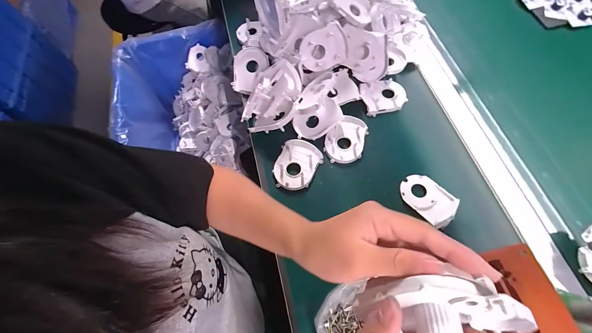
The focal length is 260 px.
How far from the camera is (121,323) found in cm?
18.6

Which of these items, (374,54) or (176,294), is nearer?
(176,294)

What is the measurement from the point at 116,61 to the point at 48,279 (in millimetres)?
740

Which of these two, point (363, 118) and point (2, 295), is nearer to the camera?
point (2, 295)

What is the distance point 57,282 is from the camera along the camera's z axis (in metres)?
0.16

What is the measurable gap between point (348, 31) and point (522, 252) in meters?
0.40

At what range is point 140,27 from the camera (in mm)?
946

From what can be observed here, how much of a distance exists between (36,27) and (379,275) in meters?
1.56

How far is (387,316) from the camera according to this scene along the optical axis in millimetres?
170

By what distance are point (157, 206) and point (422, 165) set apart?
41.6cm

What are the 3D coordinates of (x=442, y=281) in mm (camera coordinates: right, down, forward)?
(98, 76, 174)

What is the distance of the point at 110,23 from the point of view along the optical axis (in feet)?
3.12

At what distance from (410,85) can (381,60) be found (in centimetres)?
10.5

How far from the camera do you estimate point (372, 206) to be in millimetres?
203

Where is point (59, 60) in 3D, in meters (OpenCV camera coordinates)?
(-1.059, -0.477, 1.173)

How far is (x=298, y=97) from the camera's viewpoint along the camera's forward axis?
45.2 centimetres

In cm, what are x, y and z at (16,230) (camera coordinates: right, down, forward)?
(-15.8, 3.7, 14.8)

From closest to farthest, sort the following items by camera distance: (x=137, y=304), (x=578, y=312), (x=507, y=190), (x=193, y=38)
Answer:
1. (x=137, y=304)
2. (x=578, y=312)
3. (x=507, y=190)
4. (x=193, y=38)

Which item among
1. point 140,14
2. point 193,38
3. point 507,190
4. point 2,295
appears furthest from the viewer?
point 140,14

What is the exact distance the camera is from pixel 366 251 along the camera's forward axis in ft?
0.62

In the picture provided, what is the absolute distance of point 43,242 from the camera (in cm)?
15.6

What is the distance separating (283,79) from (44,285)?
39.1 cm
